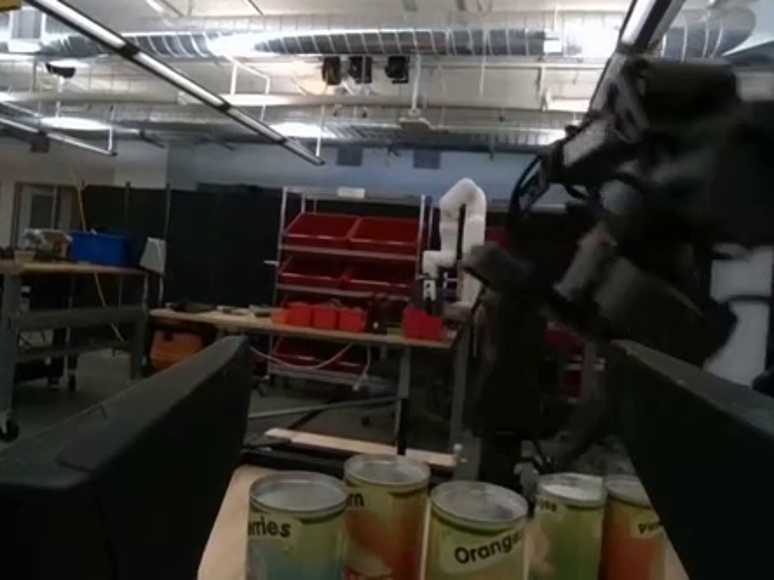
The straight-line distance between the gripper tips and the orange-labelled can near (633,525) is 0.415 metres.
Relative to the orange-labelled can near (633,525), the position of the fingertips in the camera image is higher.
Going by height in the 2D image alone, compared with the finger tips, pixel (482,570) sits lower.
